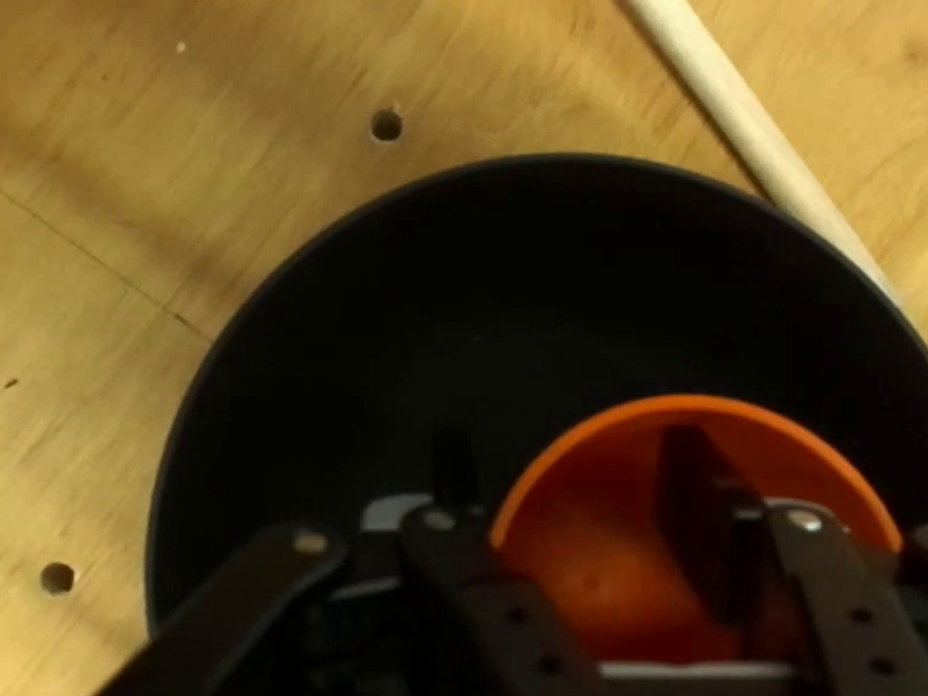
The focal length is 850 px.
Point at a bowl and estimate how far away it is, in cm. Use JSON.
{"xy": [472, 272], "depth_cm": 21.0}
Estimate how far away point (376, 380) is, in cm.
22.5
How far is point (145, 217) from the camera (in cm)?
24.7
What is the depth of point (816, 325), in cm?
18.6
